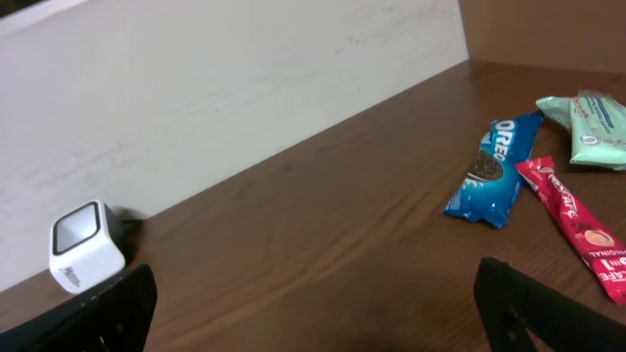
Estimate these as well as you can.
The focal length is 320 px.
Operator: What's the sideways correction so the jaws line up with the packet @ (597, 244)? (Unit: cm)
Robot: Measured left/right from the fingertips, the packet @ (597, 244) sits 22.3 cm to the right.
Operator: How far ahead of the fingertips is the packet @ (597, 244), measured along the gripper's pointing direction? (Unit: cm)
Robot: The gripper's remaining advance to be level with the packet @ (597, 244) is 13.0 cm.
